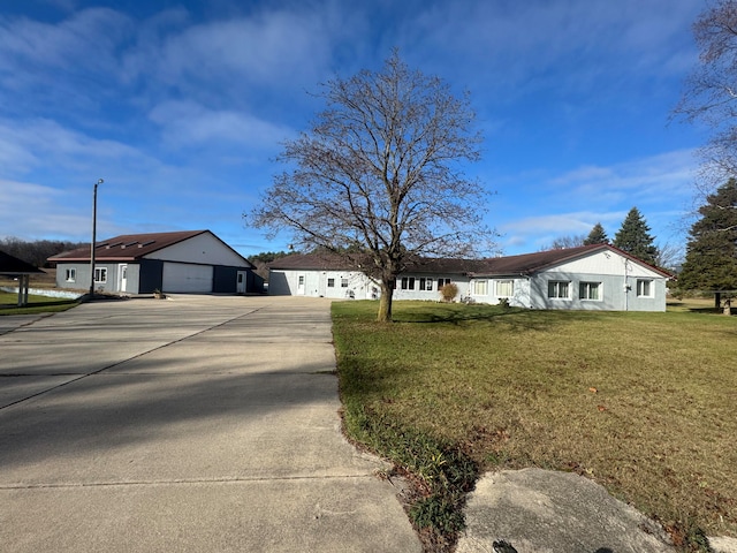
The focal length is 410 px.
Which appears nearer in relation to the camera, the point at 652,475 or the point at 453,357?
the point at 652,475

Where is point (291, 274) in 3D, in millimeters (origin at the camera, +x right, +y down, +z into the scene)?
(-7415, -167, 39531)

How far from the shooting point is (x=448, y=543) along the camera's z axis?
249 cm

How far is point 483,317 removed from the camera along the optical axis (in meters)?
17.9

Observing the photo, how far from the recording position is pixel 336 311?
768 inches

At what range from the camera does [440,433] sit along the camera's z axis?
413cm

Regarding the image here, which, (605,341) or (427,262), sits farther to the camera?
(427,262)

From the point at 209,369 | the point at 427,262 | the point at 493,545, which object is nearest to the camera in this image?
the point at 493,545

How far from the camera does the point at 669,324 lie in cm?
1734

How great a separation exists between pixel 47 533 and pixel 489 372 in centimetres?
606

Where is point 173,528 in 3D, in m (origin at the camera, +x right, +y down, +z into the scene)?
(-1.22, 1.57, 2.55)

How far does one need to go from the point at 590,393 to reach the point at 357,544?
186 inches

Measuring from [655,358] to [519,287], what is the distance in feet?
63.8

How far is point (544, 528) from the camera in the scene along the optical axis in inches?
103

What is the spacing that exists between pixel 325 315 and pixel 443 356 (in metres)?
10.1

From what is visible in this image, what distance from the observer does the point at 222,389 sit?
19.0ft

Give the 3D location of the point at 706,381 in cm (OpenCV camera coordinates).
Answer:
(557, 174, 673)

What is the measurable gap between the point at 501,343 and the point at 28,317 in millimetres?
16412

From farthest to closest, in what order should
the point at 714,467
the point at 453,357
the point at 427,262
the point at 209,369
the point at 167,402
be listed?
1. the point at 427,262
2. the point at 453,357
3. the point at 209,369
4. the point at 167,402
5. the point at 714,467

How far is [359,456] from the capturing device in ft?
12.1

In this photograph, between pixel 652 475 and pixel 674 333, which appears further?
pixel 674 333

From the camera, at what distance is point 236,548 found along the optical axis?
7.77 feet

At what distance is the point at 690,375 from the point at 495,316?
37.1 ft
